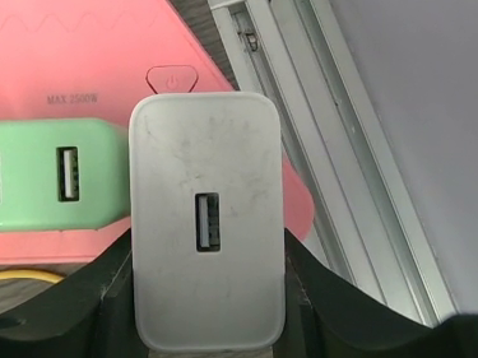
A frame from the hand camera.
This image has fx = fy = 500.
Q: Imagine someone sliding the green USB adapter over to the white plug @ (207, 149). Right or left, in the image? Format: JSON
A: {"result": "right"}
Q: Would the white plug be too wide for fingers opened to 5cm? Format: JSON
A: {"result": false}
